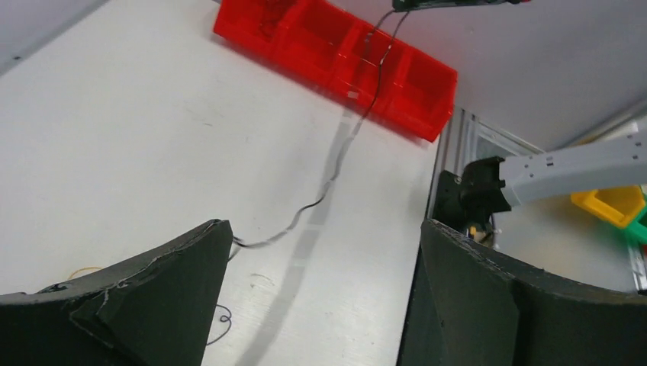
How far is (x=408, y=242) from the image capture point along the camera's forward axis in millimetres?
571

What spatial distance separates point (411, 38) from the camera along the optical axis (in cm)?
69.9

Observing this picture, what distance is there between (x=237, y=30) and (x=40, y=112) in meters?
0.340

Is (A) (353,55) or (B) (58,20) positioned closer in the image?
(B) (58,20)

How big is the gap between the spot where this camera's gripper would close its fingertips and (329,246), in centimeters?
38.0

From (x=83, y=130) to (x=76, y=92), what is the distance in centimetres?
7.3

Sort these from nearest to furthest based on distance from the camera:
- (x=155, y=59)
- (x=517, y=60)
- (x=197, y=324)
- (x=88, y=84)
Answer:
(x=197, y=324) → (x=88, y=84) → (x=155, y=59) → (x=517, y=60)

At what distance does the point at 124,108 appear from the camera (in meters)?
0.521

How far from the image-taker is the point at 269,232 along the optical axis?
50.3 cm

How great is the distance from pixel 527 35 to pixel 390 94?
281 mm

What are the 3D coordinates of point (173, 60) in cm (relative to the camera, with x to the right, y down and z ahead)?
(-27.8, -22.6, 59.2)

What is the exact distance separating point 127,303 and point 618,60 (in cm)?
83.2

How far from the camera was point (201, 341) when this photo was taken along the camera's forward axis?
115 mm

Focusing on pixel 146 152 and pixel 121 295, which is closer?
pixel 121 295

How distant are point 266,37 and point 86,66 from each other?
320 mm

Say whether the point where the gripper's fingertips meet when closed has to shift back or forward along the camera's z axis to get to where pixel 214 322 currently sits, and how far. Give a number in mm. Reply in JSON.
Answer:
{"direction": "forward", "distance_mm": 275}

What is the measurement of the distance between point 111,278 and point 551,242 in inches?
31.63

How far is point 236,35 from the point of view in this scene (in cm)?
62.1

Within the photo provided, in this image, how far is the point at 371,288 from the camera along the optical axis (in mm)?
512

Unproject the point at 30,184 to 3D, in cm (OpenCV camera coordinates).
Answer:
(-39.3, -0.2, 43.1)

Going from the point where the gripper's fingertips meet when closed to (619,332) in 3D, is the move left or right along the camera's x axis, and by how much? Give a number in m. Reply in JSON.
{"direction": "right", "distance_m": 0.045}

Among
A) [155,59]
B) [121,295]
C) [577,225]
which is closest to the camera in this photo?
[121,295]

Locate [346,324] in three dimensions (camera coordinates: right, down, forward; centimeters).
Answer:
(2.6, 19.9, 47.5)

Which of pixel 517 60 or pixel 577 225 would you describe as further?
pixel 577 225

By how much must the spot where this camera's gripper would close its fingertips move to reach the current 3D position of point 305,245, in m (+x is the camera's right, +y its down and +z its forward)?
(-0.033, 0.073, 0.362)

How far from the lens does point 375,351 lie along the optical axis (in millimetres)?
470

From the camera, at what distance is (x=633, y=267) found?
733mm
